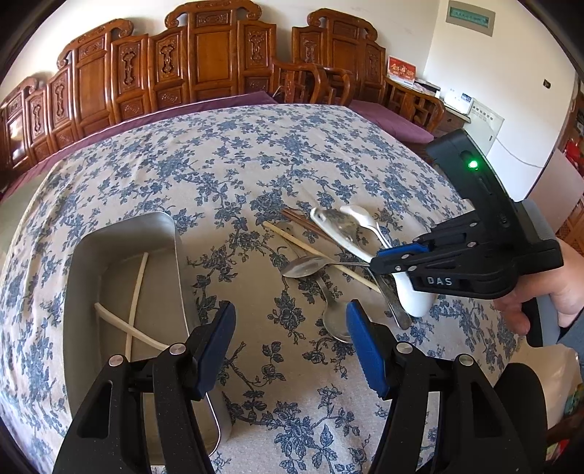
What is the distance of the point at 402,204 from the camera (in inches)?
12.78

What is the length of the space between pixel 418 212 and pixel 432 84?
5.931 ft

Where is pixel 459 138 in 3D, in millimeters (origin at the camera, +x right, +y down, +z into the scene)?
(94, -62, 88)

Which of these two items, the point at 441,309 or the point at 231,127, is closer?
the point at 441,309

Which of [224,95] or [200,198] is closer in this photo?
[200,198]

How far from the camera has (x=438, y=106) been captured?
88.1 centimetres

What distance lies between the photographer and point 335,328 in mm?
194

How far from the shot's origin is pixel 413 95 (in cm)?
100.2

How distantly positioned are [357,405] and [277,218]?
0.22m

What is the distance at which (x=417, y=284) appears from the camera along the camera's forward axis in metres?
0.14

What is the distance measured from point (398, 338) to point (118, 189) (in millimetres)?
448

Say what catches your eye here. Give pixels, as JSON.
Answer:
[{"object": "white appliance", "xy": [485, 128]}, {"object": "grey metal tray", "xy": [88, 263]}]

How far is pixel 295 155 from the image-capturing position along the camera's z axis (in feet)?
1.23

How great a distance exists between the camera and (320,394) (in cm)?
15.5

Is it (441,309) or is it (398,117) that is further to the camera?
(398,117)

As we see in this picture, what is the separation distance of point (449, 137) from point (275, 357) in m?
0.20

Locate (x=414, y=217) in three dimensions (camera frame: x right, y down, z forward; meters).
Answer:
(0.190, -0.048, 0.310)

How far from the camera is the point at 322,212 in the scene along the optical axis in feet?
0.87
